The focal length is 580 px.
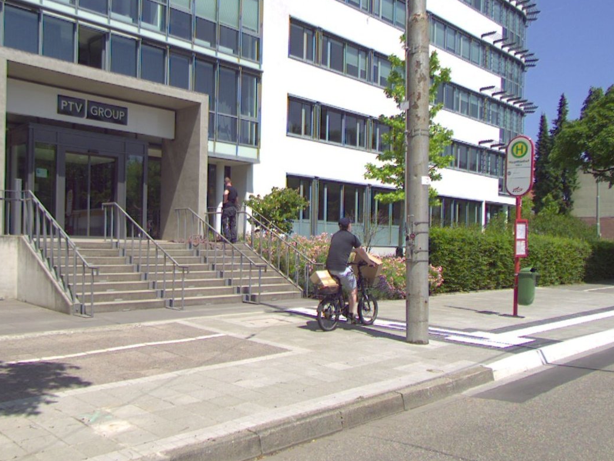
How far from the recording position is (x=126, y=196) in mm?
19276

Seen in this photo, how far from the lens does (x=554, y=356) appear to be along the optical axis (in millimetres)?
8920

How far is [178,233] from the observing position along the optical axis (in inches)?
698

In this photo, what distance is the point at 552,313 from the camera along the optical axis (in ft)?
42.7

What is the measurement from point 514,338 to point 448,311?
3.27 metres

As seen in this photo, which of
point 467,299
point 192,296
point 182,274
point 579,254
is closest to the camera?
point 192,296

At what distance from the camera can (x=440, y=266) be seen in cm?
1670

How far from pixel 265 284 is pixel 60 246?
16.8 ft

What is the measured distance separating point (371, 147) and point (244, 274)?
15633 mm

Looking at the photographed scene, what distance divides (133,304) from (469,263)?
10.8 metres

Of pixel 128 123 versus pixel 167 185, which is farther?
pixel 167 185

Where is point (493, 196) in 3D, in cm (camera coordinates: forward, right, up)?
(3808, 1118, 196)

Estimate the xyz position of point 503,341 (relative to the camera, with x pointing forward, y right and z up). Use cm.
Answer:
(902, 281, -155)

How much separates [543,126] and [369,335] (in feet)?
250

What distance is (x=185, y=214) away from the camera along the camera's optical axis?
17.5 metres

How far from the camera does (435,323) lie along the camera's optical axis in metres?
10.6

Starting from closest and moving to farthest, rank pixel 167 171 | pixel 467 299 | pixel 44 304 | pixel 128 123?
pixel 44 304 → pixel 467 299 → pixel 128 123 → pixel 167 171

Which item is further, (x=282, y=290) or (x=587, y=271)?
(x=587, y=271)

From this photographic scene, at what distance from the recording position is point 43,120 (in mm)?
15510

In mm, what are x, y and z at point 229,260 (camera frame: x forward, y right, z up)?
(14642, -1990, -728)

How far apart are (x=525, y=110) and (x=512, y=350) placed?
36889 millimetres

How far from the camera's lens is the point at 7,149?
15.2m
